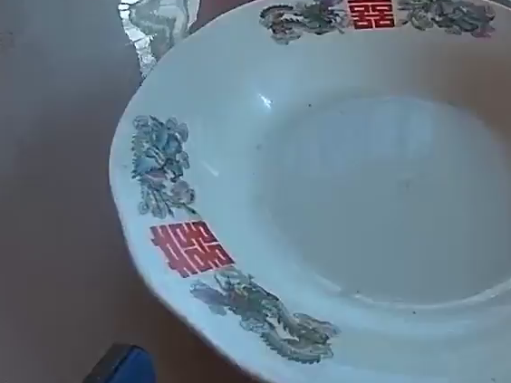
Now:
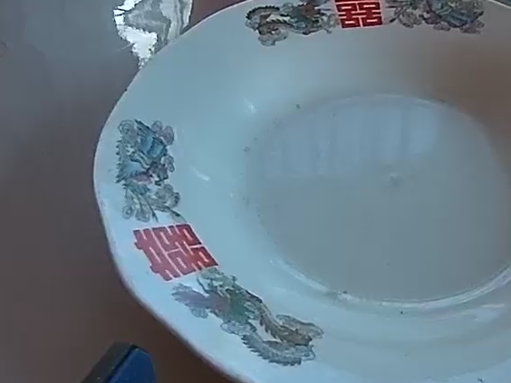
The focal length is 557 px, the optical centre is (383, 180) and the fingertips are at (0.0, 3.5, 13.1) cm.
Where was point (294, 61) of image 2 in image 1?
[307, 60]
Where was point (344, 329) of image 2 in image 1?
[360, 328]
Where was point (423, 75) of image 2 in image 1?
[434, 78]
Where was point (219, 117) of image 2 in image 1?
[233, 114]
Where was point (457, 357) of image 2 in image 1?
[471, 357]
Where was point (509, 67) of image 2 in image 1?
out of view
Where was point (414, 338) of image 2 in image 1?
[428, 338]
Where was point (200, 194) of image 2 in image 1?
[213, 190]
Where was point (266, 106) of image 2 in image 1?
[280, 104]
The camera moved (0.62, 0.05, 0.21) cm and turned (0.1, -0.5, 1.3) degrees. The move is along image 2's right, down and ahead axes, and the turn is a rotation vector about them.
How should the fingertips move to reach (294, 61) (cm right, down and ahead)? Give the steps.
In image 1: (307, 60)
Lens distortion: too large to triangulate
Depth ~ 22.4 cm
Right of the camera ~ -3.7 cm
Down from the camera ~ -4.9 cm
Offset = (right, down, depth) - fingertips = (-3.7, -4.9, 22.4) - (0.0, 3.5, 13.1) = (-3.7, -8.4, 9.3) cm
Between the fingers? no
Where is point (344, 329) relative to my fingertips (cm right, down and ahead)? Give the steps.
In image 1: (360, 328)
Lens distortion: small
With the camera's turn undone = (360, 328) rotated by (-0.1, 0.5, -1.3) degrees = (368, 329)
Parallax in x = 368 - 344 = 24 px
Pixels from centre = 368 - 383 = -15 px
Depth = (focal length * move right - pixels from centre * move ahead) / parallax = (557 * 0.62 - (-15) * 0.21) / 24 = (345.34 - (-3.15)) / 24 = 348.49 / 24 = 14.5 cm
Right of the camera = (x - centre x) * depth / focal length = (344 - 383) * 14.5 / 557 = -1.0 cm
Down from the camera = (y - centre y) * depth / focal length = (329 - 180) * 14.5 / 557 = 3.9 cm
Offset = (right, down, depth) - fingertips = (-1.0, 3.9, 14.5) - (0.0, 3.5, 13.1) = (-1.0, 0.4, 1.4) cm
Between the fingers? maybe
